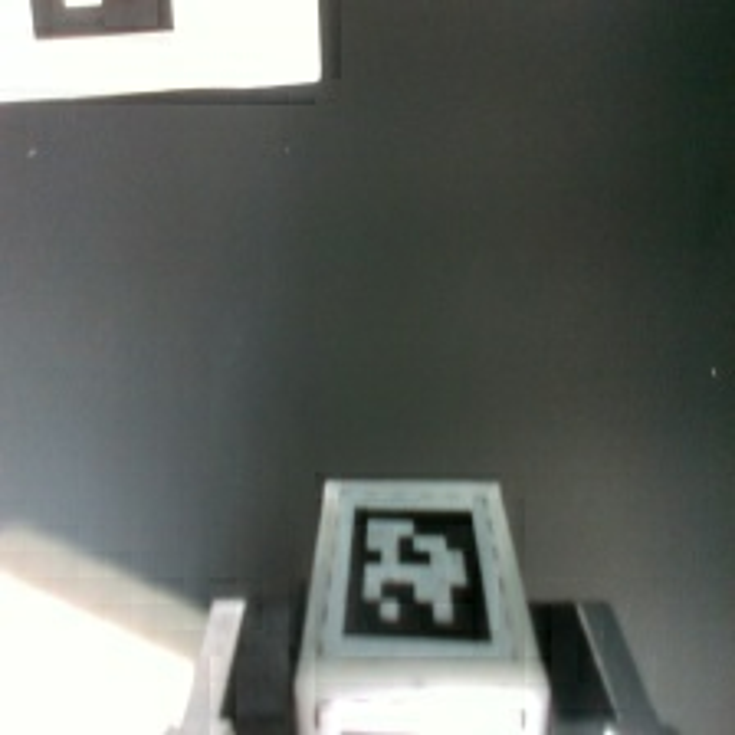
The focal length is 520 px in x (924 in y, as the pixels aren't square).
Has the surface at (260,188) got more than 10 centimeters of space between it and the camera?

yes

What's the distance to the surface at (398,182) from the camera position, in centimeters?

Around 19.7 centimeters.

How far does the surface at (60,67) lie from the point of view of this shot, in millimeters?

183 millimeters or so.

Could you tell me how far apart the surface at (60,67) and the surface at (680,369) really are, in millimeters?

roughly 247 millimeters

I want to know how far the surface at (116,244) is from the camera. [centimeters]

19.4 centimeters from the camera.

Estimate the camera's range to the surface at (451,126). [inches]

It's 7.7 inches away.

